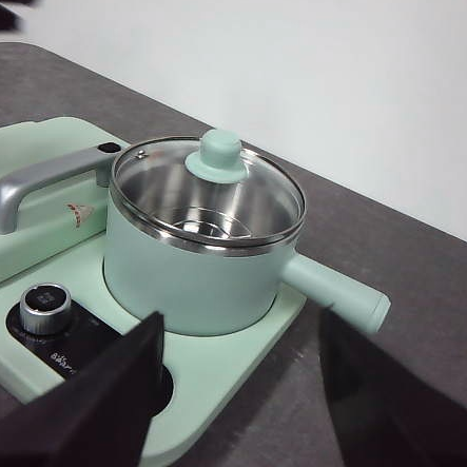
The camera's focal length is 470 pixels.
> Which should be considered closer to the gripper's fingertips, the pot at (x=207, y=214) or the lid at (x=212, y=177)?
The lid.
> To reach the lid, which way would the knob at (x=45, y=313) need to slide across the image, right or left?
Right.
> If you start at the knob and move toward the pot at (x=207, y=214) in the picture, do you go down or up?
Up.
